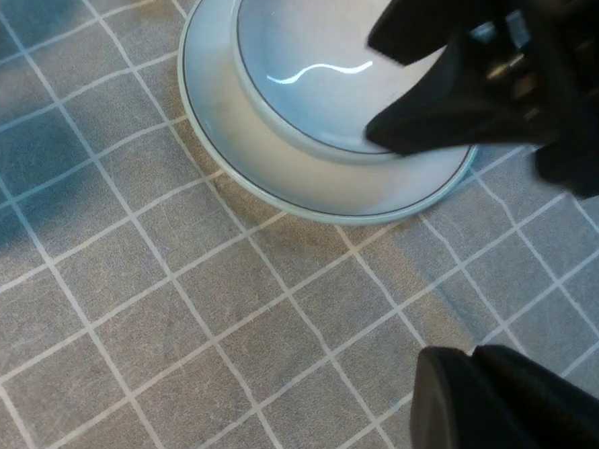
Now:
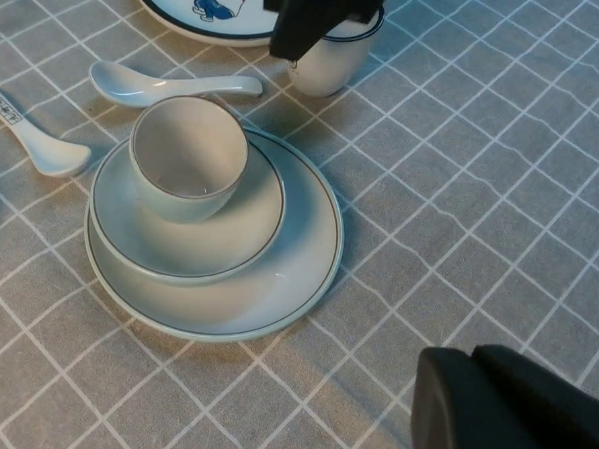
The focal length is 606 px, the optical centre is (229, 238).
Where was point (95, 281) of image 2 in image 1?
[182, 119]
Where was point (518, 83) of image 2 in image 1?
out of view
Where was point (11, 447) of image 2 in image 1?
[64, 285]
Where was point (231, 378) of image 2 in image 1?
[321, 263]
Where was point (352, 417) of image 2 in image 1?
[453, 334]
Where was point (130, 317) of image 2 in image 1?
[217, 169]
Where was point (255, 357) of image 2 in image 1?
[351, 247]
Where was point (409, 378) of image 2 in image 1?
[520, 306]
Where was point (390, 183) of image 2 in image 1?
hidden
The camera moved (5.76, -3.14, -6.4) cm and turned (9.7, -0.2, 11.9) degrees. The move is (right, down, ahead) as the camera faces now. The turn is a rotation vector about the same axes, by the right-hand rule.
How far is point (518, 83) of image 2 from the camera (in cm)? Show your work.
Same point in image 1: out of view, so can't triangulate
Estimated depth ≈ 55.0 cm
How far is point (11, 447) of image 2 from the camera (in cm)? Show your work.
Same point in image 1: (64, 285)
Lens distortion: small
Without the rotation = (64, 285) rotated by (-9.7, 0.2, -11.9) degrees = (85, 424)
Parallax in x = 85 - 11 = 74 px
Pixels from centre = 85 - 229 = -144 px
Depth = (focal length × move right - pixels from centre × move ahead) / parallax = (606 × 5.76 - (-144) × (-6.4)) / 74 = (3490.56 - 921.6) / 74 = 2568.96 / 74 = 34.7 cm
